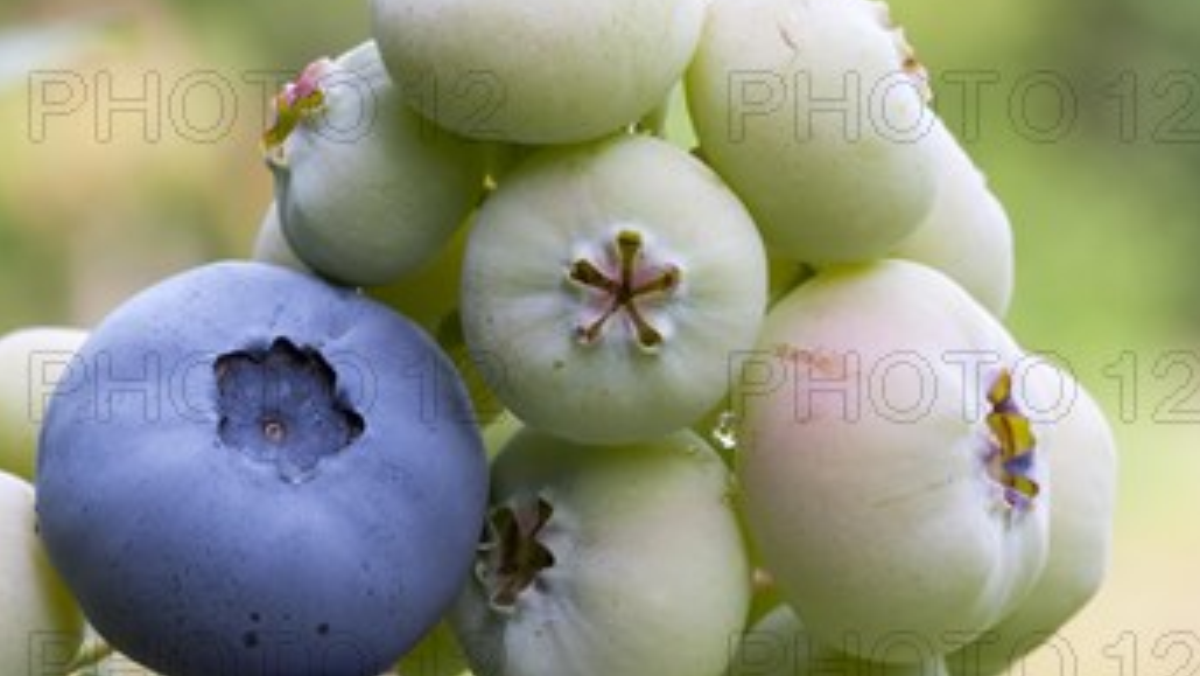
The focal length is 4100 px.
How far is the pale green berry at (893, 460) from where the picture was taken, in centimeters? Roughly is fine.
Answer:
14 cm
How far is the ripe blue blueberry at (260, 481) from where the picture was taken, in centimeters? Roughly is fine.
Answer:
14 cm
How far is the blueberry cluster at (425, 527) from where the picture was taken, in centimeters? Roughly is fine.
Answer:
14 cm
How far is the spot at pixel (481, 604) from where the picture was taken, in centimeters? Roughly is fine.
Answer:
15 cm
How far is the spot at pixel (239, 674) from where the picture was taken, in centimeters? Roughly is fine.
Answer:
14 cm
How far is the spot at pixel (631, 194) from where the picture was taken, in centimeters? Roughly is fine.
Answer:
14 cm
